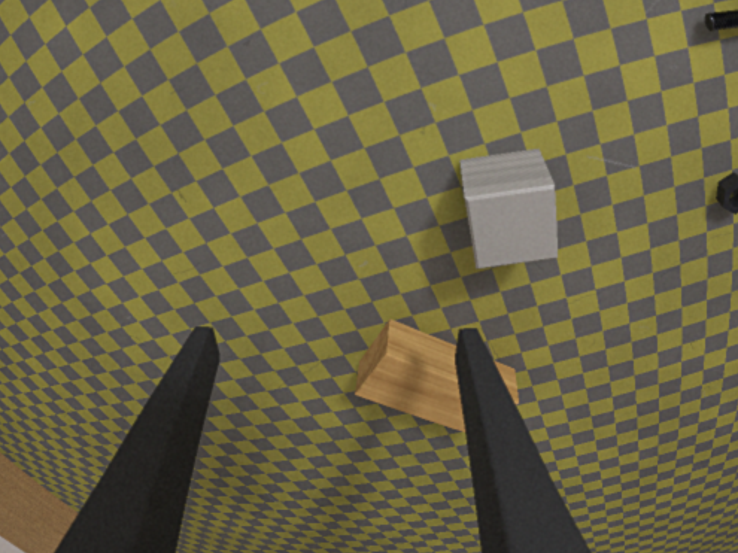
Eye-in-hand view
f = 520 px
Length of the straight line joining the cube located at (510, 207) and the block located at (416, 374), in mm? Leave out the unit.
86

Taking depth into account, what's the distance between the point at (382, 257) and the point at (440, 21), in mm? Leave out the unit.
90

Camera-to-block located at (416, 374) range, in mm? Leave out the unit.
205

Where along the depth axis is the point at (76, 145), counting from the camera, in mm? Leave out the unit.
175

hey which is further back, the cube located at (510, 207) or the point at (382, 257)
point at (382, 257)

